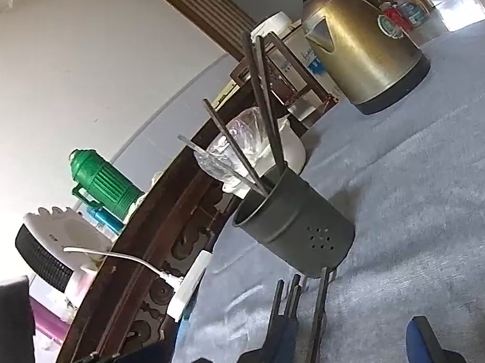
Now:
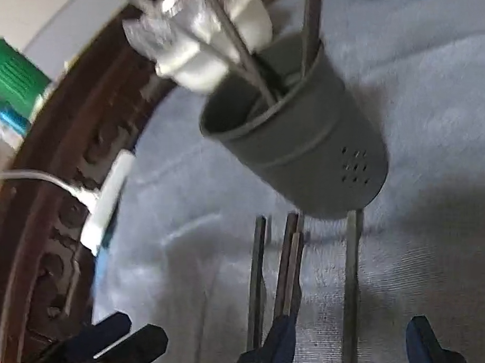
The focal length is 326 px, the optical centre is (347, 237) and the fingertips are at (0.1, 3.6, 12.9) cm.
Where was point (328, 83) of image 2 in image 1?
[292, 184]
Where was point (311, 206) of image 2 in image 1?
[302, 267]
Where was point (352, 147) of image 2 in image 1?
[315, 225]
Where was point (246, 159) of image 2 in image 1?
[256, 238]
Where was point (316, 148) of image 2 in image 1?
[289, 227]
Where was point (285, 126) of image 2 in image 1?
[270, 214]
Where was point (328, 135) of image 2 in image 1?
[295, 218]
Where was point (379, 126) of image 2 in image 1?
[354, 214]
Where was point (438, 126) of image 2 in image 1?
[387, 205]
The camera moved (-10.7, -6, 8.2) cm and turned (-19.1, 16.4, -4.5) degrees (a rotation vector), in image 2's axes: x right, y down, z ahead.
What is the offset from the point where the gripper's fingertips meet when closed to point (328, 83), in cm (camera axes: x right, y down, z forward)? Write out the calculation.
In image 1: (292, 184)
Lens distortion: significant, but it mostly cancels in the depth
Without the rotation = (292, 184) rotated by (19.1, -16.4, 4.5) degrees = (183, 38)
Disparity in x = 183 − 328 = -145 px
Pixels from centre = 183 − 347 = -164 px
Depth = (focal length × move right − pixels from centre × move ahead) ÷ disparity = (326 × (-10.7) − (-164) × 8.2) ÷ (-145) = (-3488.2 − (-1344.8)) ÷ (-145) = -2143.4 ÷ (-145) = 14.8 cm
Right of the camera ≈ -0.9 cm
Down from the camera ≈ -7.7 cm
Offset = (right, down, depth) − fingertips = (-0.9, -7.7, 14.8) − (0.1, 3.6, 12.9) = (-1.0, -11.3, 1.9) cm
Between the fingers? no
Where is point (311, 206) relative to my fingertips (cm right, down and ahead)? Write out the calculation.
In image 1: (302, 267)
Lens distortion: small
Without the rotation = (302, 267) rotated by (19.1, -16.4, 4.5) degrees = (198, 146)
Disparity in x = 198 − 311 = -113 px
Pixels from centre = 198 − 347 = -149 px
Depth = (focal length × move right − pixels from centre × move ahead) ÷ disparity = (326 × (-10.7) − (-149) × 8.2) ÷ (-113) = (-3488.2 − (-1221.8)) ÷ (-113) = -2266.4 ÷ (-113) = 20.1 cm
Right of the camera = (x − centre x) × depth ÷ focal length = (311 − 347) × 20.1 ÷ 326 = -2.2 cm
Down from the camera = (y − centre y) × depth ÷ focal length = (206 − 237) × 20.1 ÷ 326 = -1.9 cm
Offset = (right, down, depth) − fingertips = (-2.2, -1.9, 20.1) − (0.1, 3.6, 12.9) = (-2.3, -5.5, 7.2) cm
Between the fingers? no
